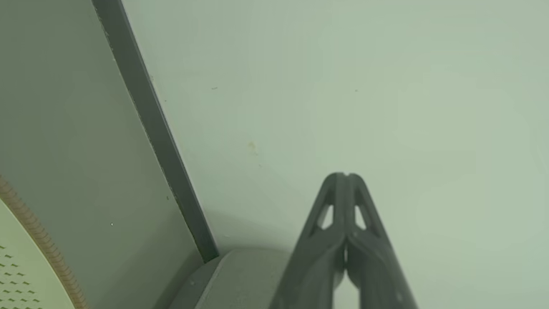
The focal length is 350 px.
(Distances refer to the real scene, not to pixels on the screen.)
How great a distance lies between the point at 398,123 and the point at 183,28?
394 millimetres

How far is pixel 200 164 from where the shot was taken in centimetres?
73.8

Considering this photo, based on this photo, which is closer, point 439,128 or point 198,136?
point 439,128

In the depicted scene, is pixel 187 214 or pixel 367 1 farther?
pixel 187 214

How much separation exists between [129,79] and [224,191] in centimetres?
27.1

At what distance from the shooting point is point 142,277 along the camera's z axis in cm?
72.9

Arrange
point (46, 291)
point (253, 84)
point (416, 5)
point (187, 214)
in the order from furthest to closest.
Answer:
1. point (187, 214)
2. point (253, 84)
3. point (416, 5)
4. point (46, 291)

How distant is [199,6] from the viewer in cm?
59.5

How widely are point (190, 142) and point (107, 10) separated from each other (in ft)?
0.84

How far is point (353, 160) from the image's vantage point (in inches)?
25.04

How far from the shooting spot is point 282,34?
58.0 centimetres

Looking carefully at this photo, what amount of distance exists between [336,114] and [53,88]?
1.472 feet

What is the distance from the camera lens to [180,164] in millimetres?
751

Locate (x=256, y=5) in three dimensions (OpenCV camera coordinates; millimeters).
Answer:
(-25, -233, 571)

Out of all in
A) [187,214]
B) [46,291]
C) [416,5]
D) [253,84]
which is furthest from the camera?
[187,214]

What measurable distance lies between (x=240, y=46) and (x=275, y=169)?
0.766 feet

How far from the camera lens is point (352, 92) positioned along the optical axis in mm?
590

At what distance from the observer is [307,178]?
0.69 metres

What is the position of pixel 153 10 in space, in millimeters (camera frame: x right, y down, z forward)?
(-192, -233, 618)

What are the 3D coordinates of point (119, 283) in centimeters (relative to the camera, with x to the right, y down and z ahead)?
(-27.8, 23.6, 67.5)

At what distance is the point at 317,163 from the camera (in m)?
0.67

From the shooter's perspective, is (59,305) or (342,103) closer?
(59,305)

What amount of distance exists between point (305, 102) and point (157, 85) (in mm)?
271
